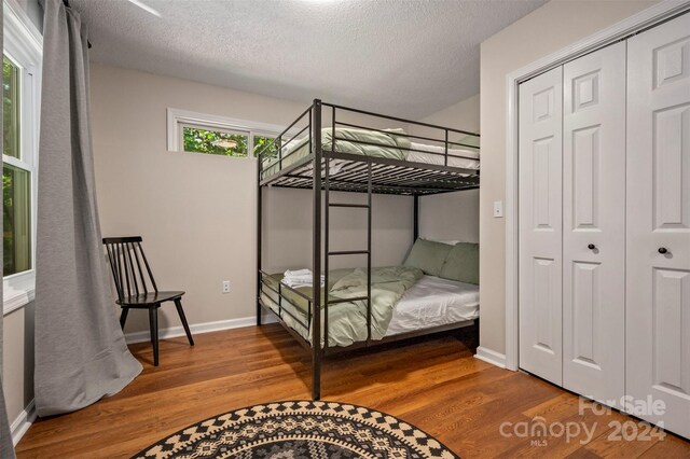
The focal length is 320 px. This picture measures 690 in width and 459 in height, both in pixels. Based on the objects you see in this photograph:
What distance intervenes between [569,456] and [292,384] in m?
1.47

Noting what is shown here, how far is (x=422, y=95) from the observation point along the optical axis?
3422mm

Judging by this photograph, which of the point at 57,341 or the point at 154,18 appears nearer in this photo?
the point at 57,341

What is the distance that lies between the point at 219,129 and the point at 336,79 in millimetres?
1267

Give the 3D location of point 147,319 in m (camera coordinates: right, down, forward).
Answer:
(-1.75, 0.79, 2.86)

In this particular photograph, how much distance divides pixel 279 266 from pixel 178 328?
1.07m

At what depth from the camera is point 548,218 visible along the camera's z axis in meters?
2.10

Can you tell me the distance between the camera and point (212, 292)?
122 inches

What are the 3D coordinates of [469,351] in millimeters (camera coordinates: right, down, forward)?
(1010, 993, 2631)

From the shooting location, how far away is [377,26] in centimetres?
226

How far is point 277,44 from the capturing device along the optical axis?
96.3 inches

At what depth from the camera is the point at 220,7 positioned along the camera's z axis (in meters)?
2.04

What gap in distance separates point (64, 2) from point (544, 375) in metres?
3.80

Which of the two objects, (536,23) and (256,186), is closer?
(536,23)

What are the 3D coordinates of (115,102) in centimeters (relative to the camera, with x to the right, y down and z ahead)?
(-195, -108, 277)

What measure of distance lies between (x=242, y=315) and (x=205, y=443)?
1.79 m

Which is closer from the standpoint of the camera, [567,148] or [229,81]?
[567,148]

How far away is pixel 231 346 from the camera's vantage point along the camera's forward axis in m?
2.72

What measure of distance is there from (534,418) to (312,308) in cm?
134

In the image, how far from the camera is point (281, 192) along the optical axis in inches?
133

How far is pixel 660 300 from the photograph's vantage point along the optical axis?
1.60 meters

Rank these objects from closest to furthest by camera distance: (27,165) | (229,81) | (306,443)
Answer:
(306,443) → (27,165) → (229,81)

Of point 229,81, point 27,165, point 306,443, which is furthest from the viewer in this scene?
point 229,81
